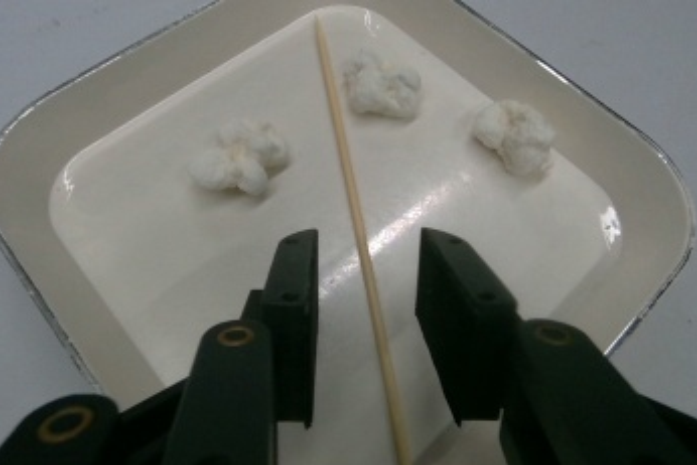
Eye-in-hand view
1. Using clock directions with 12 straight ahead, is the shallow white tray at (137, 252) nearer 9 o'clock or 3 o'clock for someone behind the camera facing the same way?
9 o'clock
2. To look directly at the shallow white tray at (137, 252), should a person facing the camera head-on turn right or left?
right
